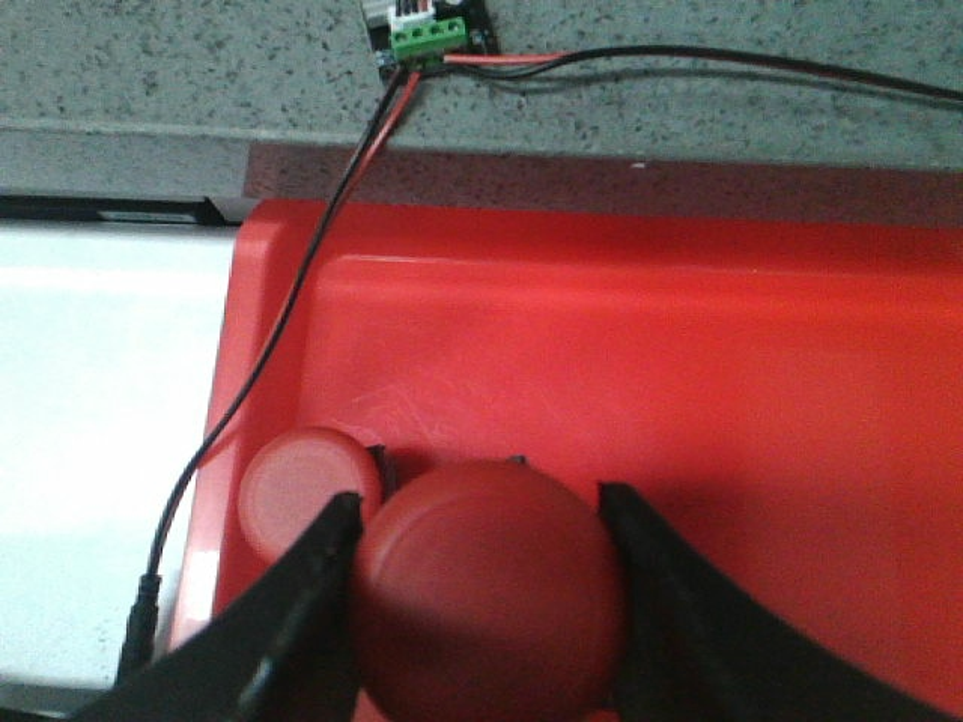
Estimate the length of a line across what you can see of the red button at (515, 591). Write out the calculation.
Real span ≈ 3.3 cm
Opposite edges: (354, 591), (623, 591)
Apparent span = 623 - 354 = 269 px
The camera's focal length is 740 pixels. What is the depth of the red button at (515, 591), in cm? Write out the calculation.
Distance = focal length · real span / apparent span = 740 · 3.3 / 269 = 9.1 cm
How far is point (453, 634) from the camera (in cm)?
8.8
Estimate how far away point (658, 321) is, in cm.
28.7
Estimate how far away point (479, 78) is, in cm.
21.4
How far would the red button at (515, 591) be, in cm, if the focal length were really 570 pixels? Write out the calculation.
Distance = focal length · real span / apparent span = 570 · 3.3 / 269 = 7.0 cm
